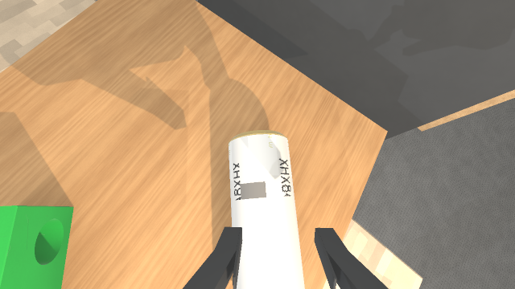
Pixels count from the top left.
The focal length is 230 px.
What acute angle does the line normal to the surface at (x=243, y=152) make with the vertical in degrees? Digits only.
41
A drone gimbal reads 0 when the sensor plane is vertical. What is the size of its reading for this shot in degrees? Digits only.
70
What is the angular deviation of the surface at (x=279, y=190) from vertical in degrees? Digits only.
73
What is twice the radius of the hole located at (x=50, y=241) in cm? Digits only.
2.9
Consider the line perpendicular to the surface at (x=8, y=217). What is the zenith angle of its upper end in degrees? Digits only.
0
